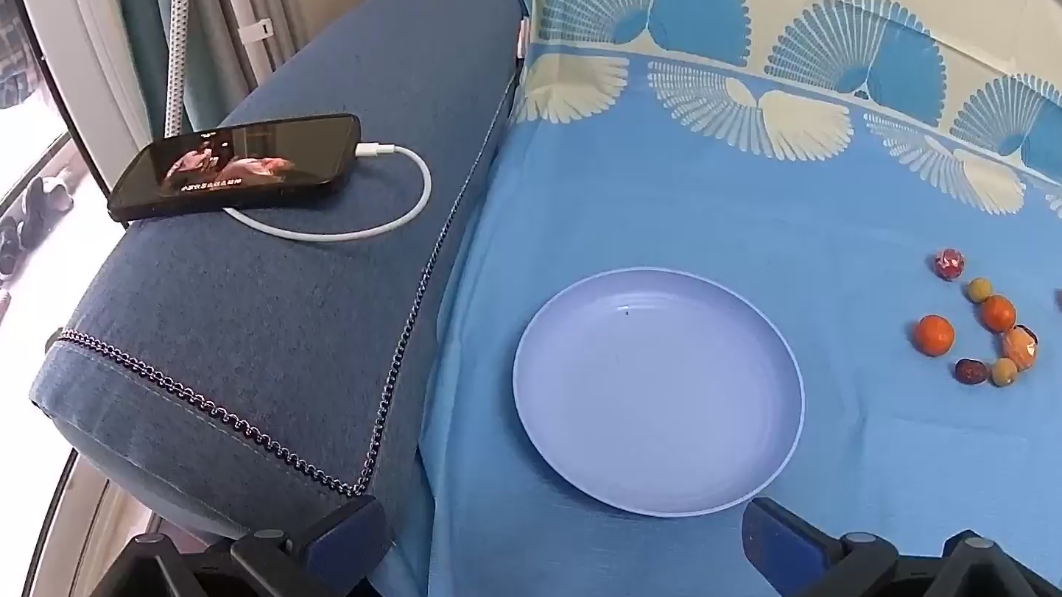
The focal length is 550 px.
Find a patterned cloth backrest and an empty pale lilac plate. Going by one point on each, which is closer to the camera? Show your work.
Patterned cloth backrest: at (806, 25), depth ≈ 54.5 cm
Empty pale lilac plate: at (658, 393), depth ≈ 37.7 cm
Compare the depths: 37.7 < 54.5
Closer to the camera: empty pale lilac plate
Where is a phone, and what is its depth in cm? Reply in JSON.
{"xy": [238, 165], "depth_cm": 25.9}
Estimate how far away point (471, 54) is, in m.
0.45
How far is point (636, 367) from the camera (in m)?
0.39
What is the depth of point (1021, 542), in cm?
30.2
